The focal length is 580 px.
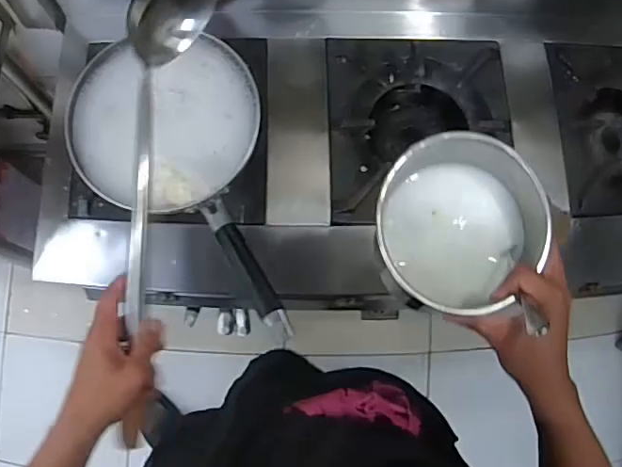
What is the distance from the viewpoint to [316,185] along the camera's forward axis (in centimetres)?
85.5

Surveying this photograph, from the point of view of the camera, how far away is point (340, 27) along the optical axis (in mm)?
1082

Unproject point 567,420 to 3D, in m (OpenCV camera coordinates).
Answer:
(0.244, 0.180, 0.484)

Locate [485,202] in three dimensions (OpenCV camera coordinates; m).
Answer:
(0.184, -0.026, 0.593)

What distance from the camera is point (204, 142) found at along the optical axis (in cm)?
77.0

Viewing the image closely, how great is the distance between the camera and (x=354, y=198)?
2.815 ft

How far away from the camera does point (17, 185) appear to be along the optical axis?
1.273m

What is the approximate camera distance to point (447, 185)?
598mm

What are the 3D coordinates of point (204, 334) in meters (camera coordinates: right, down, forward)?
(-0.228, 0.229, 1.269)

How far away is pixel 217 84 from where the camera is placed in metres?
0.786

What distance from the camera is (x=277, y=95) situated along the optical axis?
882 mm

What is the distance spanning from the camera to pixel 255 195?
83.4 cm
